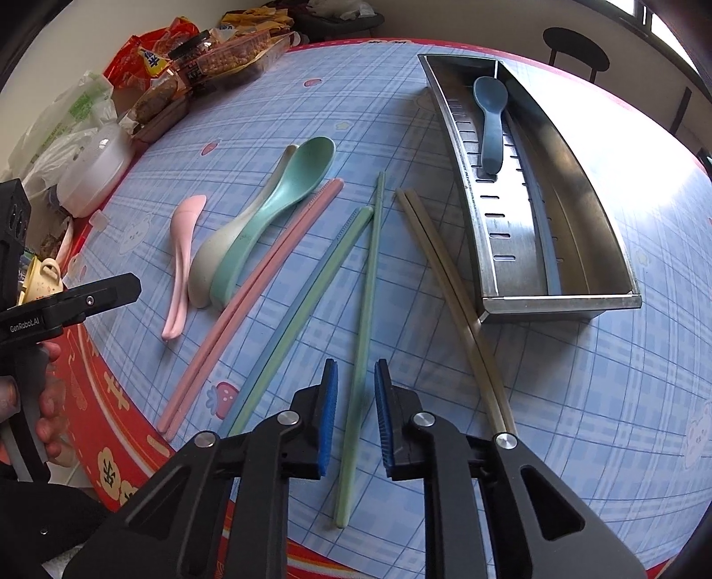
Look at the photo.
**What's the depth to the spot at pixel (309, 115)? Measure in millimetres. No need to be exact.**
245 mm

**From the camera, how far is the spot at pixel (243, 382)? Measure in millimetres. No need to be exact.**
150 mm

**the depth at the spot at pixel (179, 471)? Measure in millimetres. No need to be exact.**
51 mm

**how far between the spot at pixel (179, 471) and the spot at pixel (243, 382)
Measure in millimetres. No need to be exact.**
102 mm

